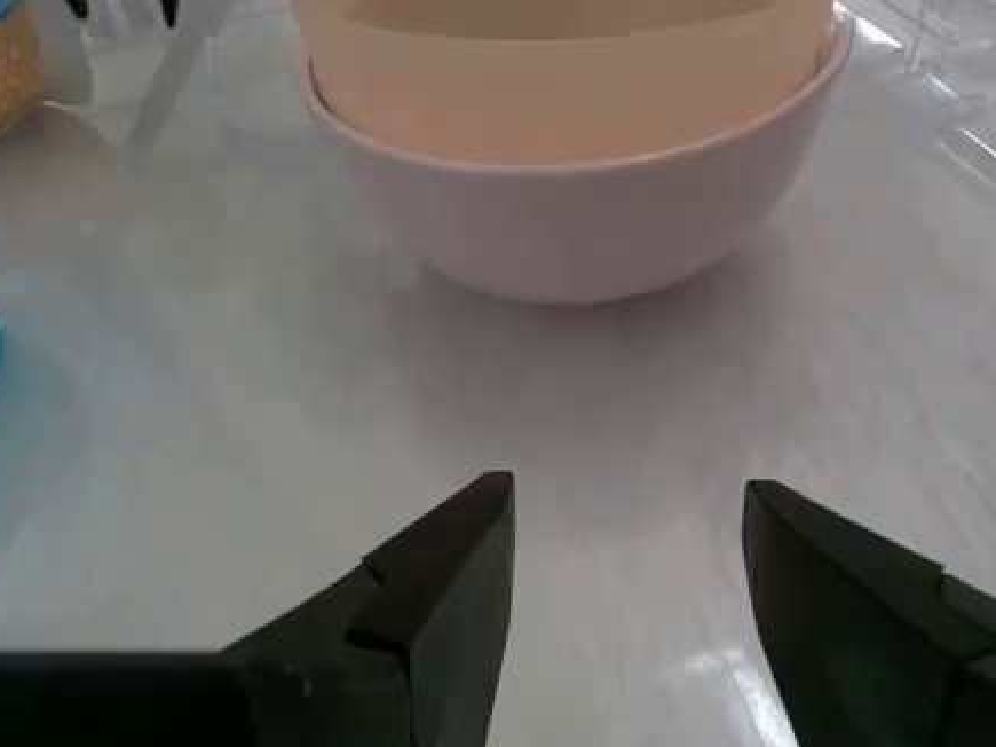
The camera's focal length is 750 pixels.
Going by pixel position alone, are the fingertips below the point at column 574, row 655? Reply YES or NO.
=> NO
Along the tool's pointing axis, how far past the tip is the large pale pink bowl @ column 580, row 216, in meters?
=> around 0.115 m
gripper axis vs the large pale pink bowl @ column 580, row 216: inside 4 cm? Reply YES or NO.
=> YES
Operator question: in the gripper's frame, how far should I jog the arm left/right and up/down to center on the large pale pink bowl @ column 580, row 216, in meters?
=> left 0.005 m, then up 0.025 m
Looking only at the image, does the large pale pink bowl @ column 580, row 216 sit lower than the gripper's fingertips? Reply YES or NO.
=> NO
